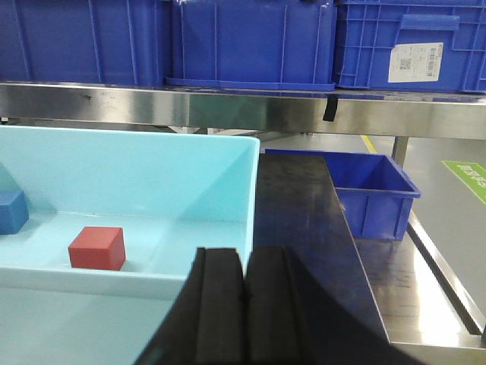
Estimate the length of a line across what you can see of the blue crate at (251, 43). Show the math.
Real span ≈ 32.6 cm
Edges: (172, 42), (333, 45)
Apparent span = √((333 − 172)² + (45 − 42)²) = 161 px
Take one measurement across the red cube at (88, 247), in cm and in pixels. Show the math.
Real span ≈ 4.7 cm
Edges: (68, 246), (124, 249)
Apparent span = √((124 − 68)² + (249 − 246)²) = 56 px
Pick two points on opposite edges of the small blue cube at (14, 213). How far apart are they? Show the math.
Real span ≈ 4.6 cm
Edges: (14, 190), (14, 233)
Apparent span = 233 − 190 = 43 px
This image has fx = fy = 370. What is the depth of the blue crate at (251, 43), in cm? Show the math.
Depth = focal length × real span / apparent span = 370 × 32.6 / 161 = 74.9 cm
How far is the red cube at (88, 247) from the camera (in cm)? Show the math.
Depth = focal length × real span / apparent span = 370 × 4.7 / 56 = 31.1 cm
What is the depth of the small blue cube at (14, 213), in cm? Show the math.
Depth = focal length × real span / apparent span = 370 × 4.6 / 43 = 39.6 cm
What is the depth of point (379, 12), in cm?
74.3
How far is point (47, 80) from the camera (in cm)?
69.7
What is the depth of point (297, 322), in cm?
7.8
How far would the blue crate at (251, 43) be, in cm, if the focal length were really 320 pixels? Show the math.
Depth = focal length × real span / apparent span = 320 × 32.6 / 161 = 64.8 cm
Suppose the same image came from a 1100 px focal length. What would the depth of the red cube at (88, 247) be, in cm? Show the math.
Depth = focal length × real span / apparent span = 1100 × 4.7 / 56 = 92.3 cm
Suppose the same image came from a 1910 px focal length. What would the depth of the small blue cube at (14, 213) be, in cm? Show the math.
Depth = focal length × real span / apparent span = 1910 × 4.6 / 43 = 204.3 cm
